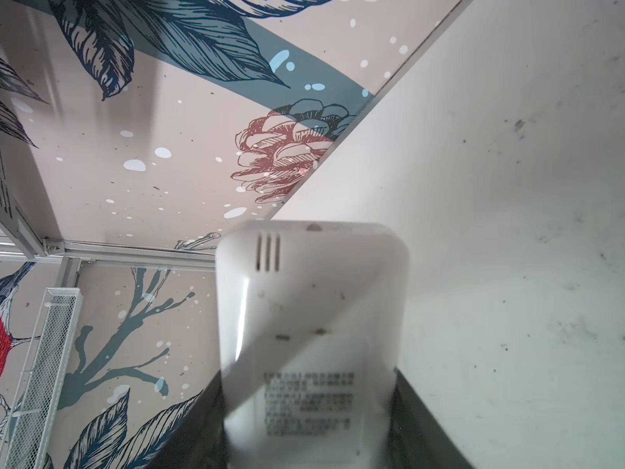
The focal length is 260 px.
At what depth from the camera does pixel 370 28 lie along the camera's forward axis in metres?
0.270

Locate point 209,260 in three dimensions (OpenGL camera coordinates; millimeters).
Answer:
(-305, -71, -775)

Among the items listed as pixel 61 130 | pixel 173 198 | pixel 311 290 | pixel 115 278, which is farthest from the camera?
pixel 115 278

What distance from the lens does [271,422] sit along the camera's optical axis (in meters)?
0.077

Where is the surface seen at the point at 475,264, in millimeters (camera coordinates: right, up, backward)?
(117, -20, -192)

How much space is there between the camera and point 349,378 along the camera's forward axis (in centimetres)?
7.4

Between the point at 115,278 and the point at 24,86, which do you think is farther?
the point at 115,278

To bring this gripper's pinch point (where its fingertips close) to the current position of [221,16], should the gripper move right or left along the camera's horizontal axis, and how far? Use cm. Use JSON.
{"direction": "left", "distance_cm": 8.7}

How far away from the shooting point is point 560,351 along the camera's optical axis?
0.490 ft

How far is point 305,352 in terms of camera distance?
7.2cm

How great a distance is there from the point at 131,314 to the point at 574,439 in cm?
79.2

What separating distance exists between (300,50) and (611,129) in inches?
10.37

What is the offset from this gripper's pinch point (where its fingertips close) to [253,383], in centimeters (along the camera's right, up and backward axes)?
(-1.4, 1.0, 2.1)

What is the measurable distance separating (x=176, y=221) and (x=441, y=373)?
1.894 ft

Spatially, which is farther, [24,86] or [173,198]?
[173,198]

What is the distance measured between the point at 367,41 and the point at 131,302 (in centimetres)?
73.9

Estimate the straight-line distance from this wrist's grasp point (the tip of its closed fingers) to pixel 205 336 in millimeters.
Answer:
732

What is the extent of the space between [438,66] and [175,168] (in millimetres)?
401

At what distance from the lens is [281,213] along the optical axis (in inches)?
18.94

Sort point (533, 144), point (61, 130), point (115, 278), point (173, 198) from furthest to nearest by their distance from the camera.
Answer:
point (115, 278) > point (173, 198) > point (61, 130) > point (533, 144)

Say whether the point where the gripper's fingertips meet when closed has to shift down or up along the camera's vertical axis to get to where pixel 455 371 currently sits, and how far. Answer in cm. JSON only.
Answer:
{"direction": "down", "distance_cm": 4.4}

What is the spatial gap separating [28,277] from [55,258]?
6.1 centimetres

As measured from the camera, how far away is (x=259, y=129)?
0.379 metres

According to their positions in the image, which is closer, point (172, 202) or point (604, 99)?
point (604, 99)

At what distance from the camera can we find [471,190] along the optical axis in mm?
200

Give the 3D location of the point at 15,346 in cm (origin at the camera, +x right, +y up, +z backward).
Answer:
(-61.4, -21.6, -53.6)

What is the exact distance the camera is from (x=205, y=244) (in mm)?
709
